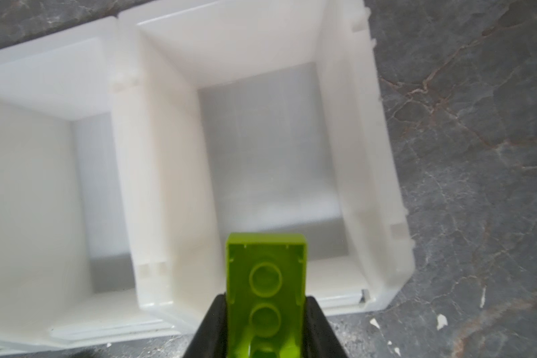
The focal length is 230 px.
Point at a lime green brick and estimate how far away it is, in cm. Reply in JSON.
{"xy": [264, 309], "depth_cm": 7.6}
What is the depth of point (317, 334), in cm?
7.0
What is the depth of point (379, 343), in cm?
17.2
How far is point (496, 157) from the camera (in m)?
0.17
